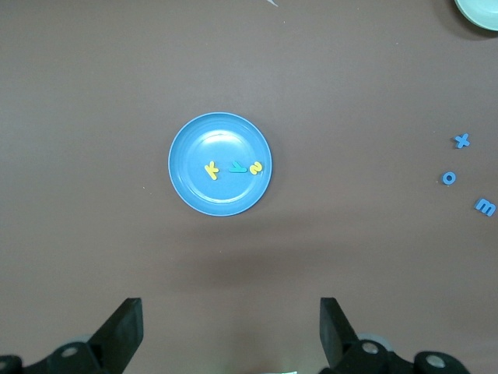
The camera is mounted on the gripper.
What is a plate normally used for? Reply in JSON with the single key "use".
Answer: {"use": "holding or serving food"}
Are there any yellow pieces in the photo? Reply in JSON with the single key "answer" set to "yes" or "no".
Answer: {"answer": "yes"}
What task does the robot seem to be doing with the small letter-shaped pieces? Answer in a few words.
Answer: Placing letters on a plate
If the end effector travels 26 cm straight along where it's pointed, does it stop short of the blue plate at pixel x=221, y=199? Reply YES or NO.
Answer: YES
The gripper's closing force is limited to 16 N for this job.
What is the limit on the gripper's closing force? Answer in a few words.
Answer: 16 N
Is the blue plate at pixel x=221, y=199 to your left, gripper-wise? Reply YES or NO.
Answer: YES
